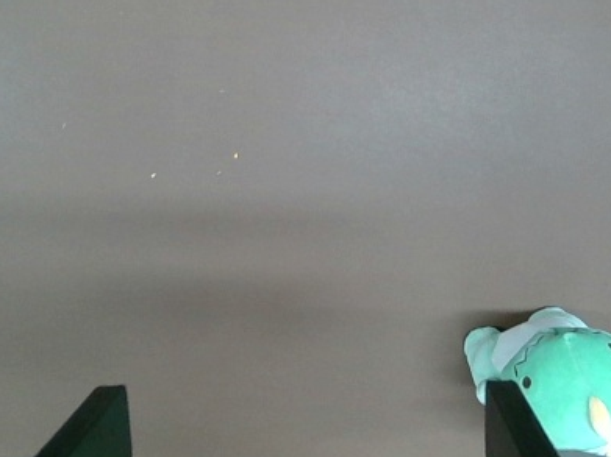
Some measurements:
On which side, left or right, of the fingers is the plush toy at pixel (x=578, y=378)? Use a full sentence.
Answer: To center on the plush toy at pixel (x=578, y=378), the arm must translate right.
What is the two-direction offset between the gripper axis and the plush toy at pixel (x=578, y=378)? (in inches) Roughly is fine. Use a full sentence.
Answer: In the end effector's frame, pointing the fingers straight at the plush toy at pixel (x=578, y=378) calls for a shift of 7 inches to the right and 4 inches down.
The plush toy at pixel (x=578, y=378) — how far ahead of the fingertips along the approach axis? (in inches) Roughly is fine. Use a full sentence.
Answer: The fingertips would draw level with the plush toy at pixel (x=578, y=378) after a forward move of 9 inches.
